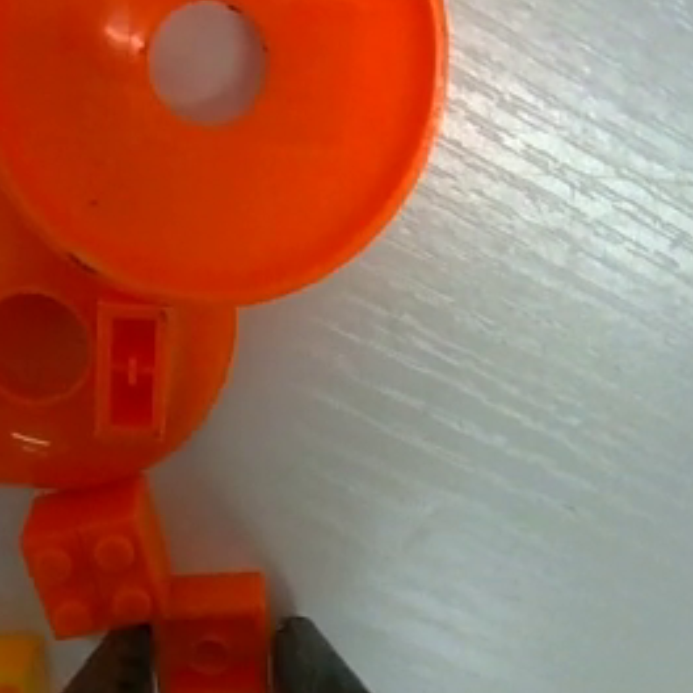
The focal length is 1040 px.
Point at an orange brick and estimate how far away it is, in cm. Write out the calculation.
Pixel: (216, 631)
Edges: (156, 637), (269, 637)
Apparent span = 269 − 156 = 113 px
Real span ≈ 1.6 cm
Depth = focal length × real span / apparent span = 1040 × 1.6 / 113 = 14.7 cm
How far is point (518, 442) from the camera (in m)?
0.14
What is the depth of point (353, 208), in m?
0.11
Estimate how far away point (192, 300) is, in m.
0.12
